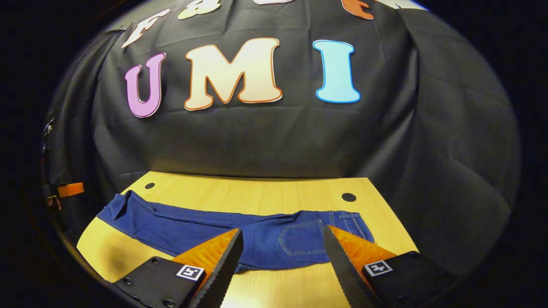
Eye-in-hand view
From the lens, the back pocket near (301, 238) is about 13.5 inches away.
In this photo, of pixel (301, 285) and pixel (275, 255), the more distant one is pixel (275, 255).
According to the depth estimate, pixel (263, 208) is 18.6 inches from the camera.
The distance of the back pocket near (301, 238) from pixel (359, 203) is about 10.1 inches.
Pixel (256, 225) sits 15.4 inches from the camera.
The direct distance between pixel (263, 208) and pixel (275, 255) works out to 7.5 inches.
